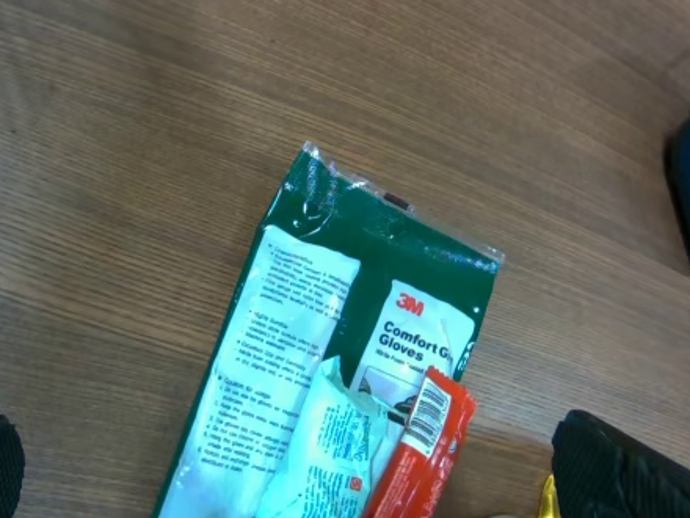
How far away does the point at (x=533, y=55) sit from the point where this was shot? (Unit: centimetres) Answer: 36.0 centimetres
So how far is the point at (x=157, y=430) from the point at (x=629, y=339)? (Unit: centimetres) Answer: 30.8 centimetres
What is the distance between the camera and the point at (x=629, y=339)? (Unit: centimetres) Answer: 36.1 centimetres
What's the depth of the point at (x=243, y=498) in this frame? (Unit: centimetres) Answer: 22.1 centimetres
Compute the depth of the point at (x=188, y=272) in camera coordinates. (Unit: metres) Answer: 0.242 metres
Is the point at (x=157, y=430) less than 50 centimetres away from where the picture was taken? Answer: Yep
